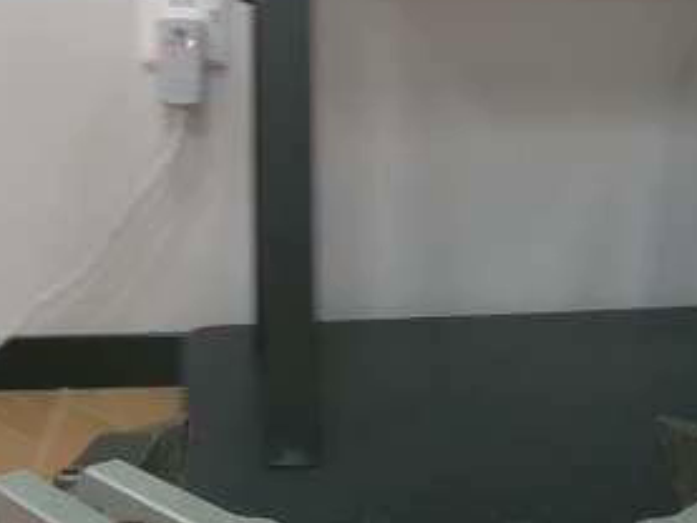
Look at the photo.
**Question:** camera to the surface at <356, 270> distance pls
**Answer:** Roughly 107.0 cm.

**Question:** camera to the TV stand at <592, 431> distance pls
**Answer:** Roughly 81.0 cm.

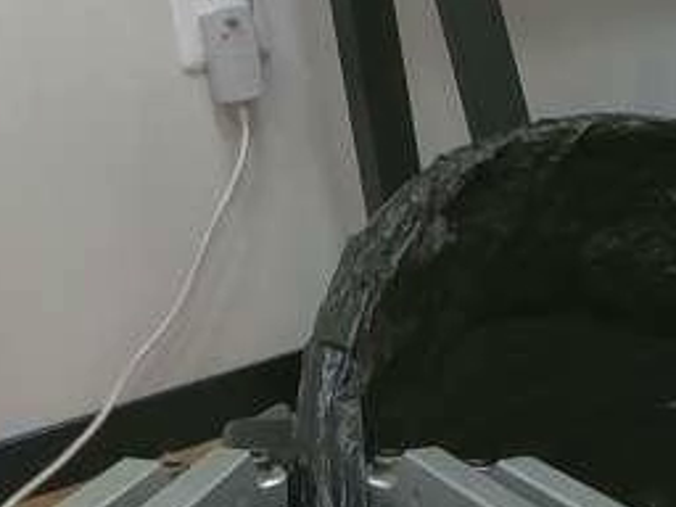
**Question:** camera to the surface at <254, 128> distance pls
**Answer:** Roughly 96.3 cm.

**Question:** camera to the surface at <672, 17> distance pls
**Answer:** Roughly 113.0 cm.

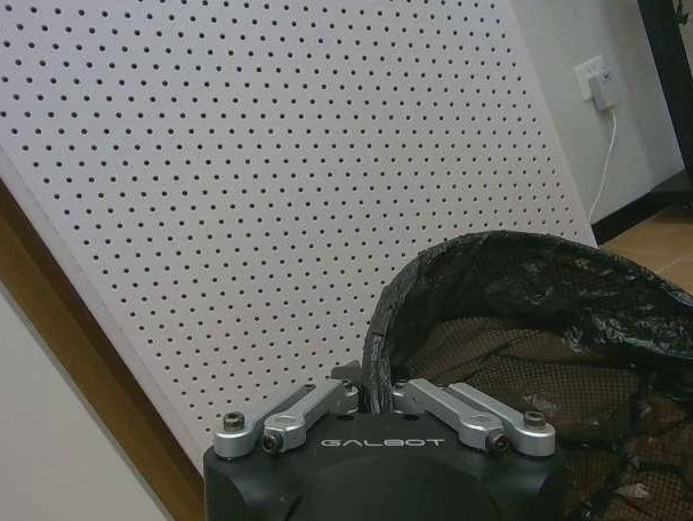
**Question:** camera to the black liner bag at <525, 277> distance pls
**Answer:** Roughly 28.1 cm.

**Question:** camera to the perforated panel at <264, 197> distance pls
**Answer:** Roughly 44.3 cm.

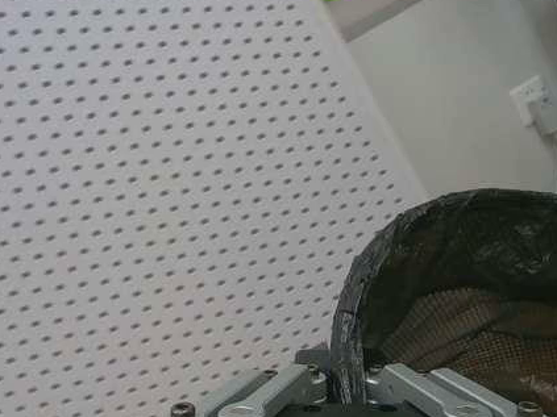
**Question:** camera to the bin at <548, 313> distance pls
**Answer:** Roughly 27.9 cm.

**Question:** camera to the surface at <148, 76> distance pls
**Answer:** Roughly 46.4 cm.

